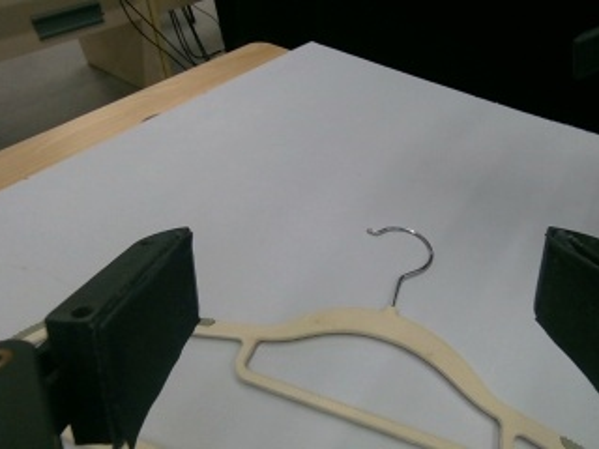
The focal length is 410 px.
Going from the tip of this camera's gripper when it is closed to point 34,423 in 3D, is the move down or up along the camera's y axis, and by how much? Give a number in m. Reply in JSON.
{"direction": "down", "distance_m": 0.017}

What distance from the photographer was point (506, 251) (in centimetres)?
29.5

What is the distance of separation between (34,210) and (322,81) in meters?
0.33

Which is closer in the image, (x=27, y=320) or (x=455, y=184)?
(x=27, y=320)

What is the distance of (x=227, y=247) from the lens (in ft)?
0.99

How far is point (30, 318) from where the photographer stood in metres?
0.26

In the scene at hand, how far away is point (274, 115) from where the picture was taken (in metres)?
0.43

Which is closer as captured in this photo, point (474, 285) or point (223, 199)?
point (474, 285)

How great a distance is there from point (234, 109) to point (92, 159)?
0.15 meters

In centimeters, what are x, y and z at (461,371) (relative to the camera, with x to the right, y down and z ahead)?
(9.3, 8.4, 22.7)

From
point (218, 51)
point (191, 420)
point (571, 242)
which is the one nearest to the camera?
point (571, 242)

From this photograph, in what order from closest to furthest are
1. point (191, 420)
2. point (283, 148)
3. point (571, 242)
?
point (571, 242), point (191, 420), point (283, 148)

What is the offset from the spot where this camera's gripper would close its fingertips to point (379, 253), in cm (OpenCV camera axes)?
(4.2, 1.5, 18.4)

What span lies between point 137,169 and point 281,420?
0.25 meters

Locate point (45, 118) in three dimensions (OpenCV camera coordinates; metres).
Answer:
(-0.933, -0.391, 1.538)

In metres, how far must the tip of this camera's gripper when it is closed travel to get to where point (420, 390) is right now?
0.15

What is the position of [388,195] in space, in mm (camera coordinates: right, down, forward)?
(76, -25, 341)

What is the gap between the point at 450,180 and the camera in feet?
1.17

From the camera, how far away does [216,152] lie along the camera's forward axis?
0.38 meters

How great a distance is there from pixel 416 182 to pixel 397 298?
0.13 m

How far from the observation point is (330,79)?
0.49 metres

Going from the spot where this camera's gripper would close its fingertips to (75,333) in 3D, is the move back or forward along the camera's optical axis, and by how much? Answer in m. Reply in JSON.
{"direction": "back", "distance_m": 0.050}

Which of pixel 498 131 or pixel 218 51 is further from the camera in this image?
pixel 218 51

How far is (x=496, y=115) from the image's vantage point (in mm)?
436

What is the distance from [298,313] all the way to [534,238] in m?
0.19

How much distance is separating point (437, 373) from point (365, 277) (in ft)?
0.26

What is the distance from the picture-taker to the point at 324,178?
357 mm
